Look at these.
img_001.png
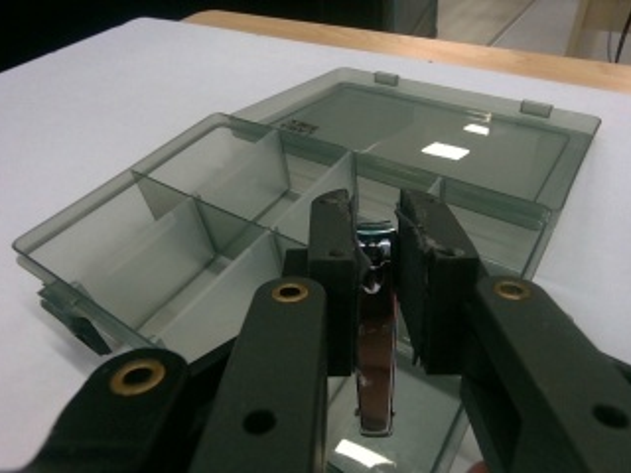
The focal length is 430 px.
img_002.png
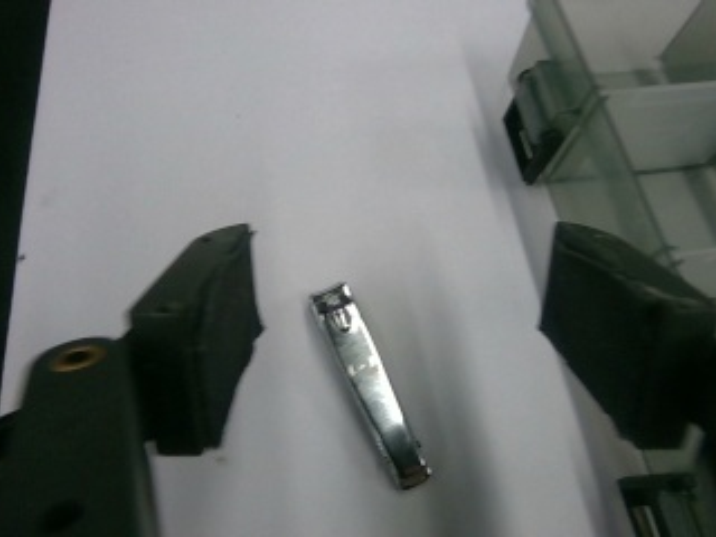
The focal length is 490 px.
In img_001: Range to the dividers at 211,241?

approximately 22.0 centimeters

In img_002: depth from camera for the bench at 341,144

approximately 16.7 centimeters

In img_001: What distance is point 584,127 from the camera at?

approximately 25.5 centimeters

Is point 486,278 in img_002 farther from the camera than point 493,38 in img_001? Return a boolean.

false

